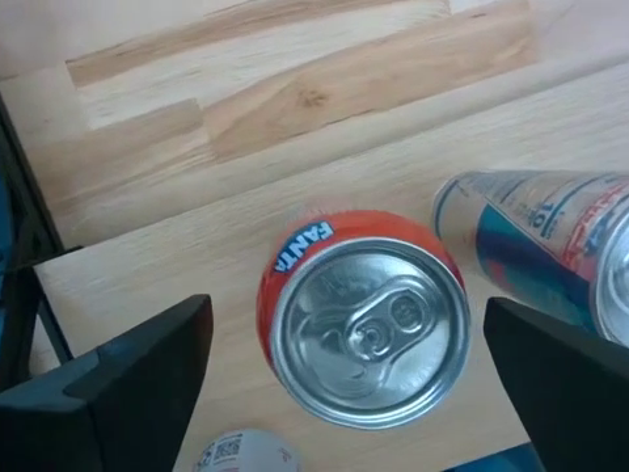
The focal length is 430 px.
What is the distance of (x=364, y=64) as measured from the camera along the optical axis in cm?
26.4

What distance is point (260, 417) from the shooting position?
0.246 m

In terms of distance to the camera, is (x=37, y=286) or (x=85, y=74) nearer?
(x=37, y=286)

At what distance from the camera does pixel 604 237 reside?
0.350 feet

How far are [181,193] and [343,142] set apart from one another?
0.108m

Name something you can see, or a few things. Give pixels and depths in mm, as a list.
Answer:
- square code (232, 451): 226 mm
- orange can (363, 327): 113 mm
- blue-and-silver can (598, 262): 106 mm

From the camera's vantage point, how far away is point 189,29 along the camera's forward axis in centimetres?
25.7

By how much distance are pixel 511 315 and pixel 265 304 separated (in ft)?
0.203

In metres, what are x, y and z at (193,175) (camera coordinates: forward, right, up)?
(0.269, -0.077, 0.039)

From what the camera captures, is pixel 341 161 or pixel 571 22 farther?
pixel 571 22

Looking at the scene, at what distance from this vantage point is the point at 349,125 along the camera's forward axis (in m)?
0.269

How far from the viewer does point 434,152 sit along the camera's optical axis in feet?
0.751

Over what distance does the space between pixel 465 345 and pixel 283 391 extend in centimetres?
15.4

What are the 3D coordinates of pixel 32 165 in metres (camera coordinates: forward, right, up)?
(0.264, -0.178, 0.044)

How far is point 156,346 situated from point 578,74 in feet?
0.994

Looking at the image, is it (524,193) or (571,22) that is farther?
(571,22)

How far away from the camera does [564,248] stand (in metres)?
0.119

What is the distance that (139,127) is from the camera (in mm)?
264
